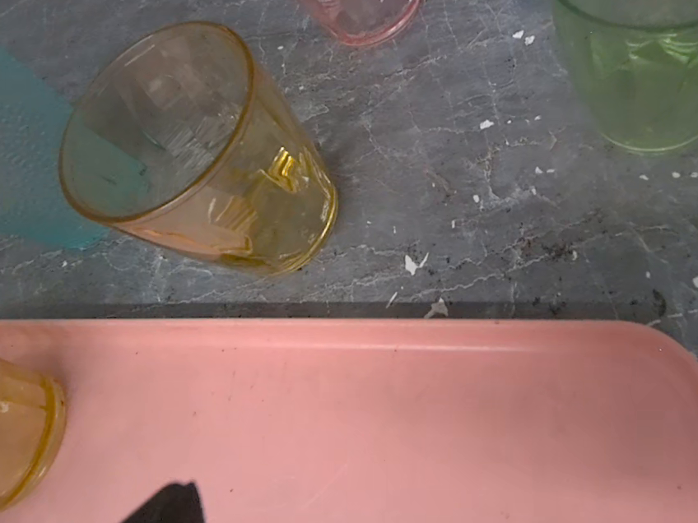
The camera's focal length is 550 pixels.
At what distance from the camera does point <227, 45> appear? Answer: 0.227 m.
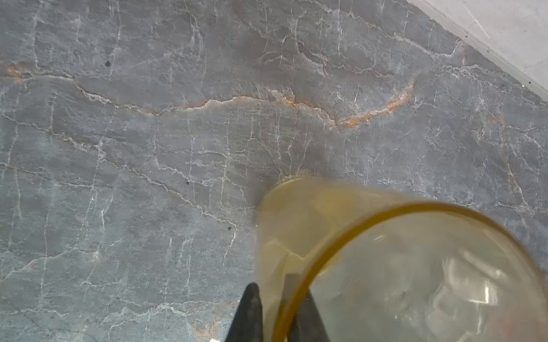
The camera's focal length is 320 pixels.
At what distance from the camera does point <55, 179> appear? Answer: 0.185 m.
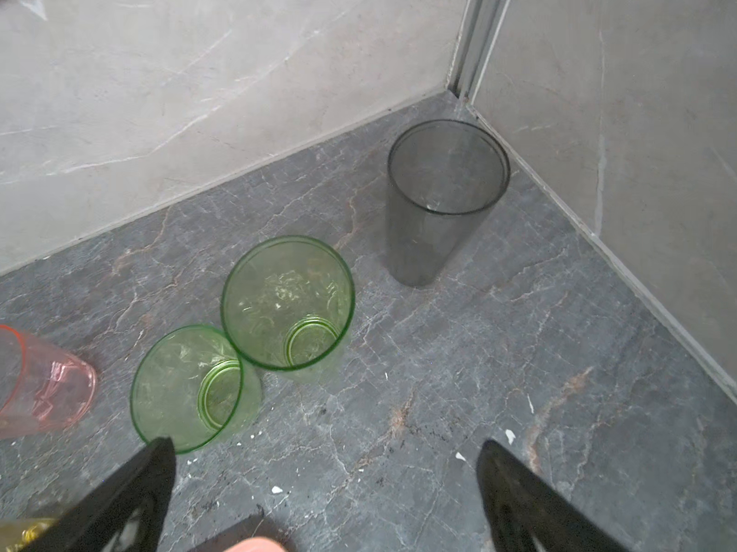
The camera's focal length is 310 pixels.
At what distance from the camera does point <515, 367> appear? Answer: 0.314 m.
